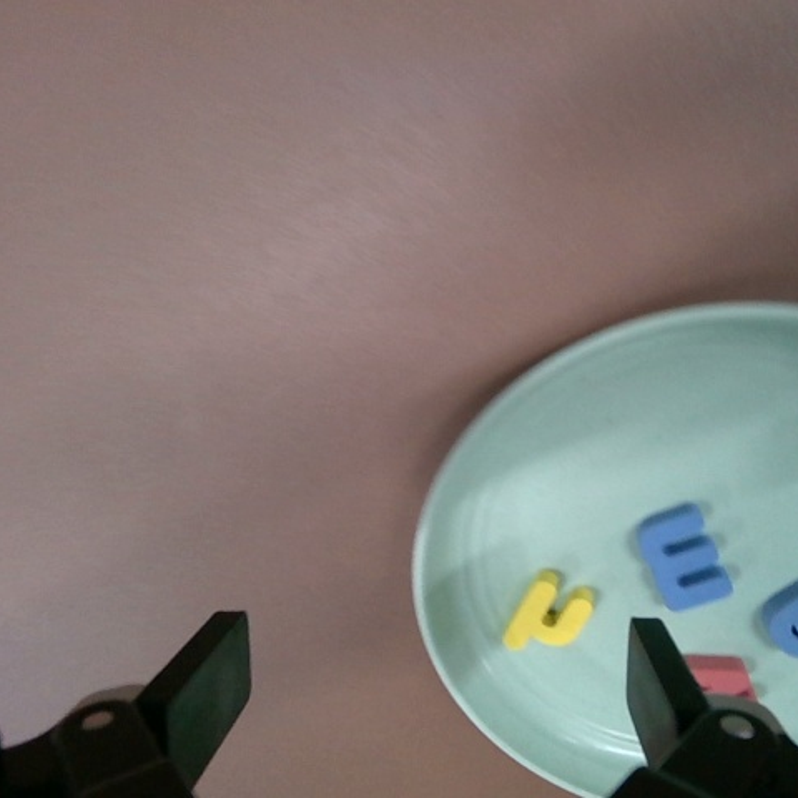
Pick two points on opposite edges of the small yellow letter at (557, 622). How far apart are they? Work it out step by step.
Actual size ≈ 2.4 cm
Edge pixels: (521, 604), (579, 633)
Size in pixels = √((579 - 521)² + (633 - 604)²) = 65 px
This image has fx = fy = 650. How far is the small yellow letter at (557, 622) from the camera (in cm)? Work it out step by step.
Depth = focal length · actual size / size in pixels = 650 · 2.4 / 65 = 24.0 cm
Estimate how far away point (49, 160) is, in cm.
21.4
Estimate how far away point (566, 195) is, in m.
0.20
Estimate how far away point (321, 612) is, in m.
0.27
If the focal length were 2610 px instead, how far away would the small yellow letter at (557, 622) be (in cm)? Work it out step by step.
Depth = focal length · actual size / size in pixels = 2610 · 2.4 / 65 = 96.4 cm
